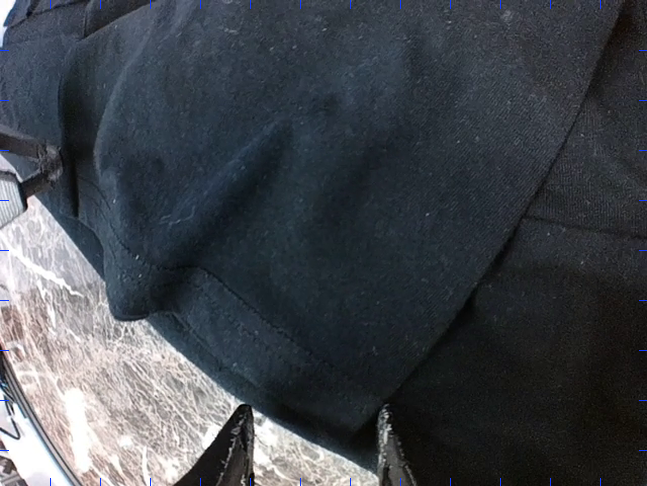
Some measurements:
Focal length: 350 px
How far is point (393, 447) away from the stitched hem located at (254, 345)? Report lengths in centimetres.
4.7cm.
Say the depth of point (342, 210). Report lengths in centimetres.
8.2cm.
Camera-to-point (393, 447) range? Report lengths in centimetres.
7.1cm.
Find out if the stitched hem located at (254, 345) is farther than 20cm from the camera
No.
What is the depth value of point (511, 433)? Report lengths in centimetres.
7.3cm.
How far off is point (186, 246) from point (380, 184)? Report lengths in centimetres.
5.4cm.
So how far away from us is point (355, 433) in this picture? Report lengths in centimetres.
9.2cm.
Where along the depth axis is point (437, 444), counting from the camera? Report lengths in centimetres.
8.3cm.
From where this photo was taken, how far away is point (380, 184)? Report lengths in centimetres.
7.8cm.
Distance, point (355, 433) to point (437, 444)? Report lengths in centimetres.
2.5cm.
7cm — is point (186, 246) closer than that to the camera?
No.
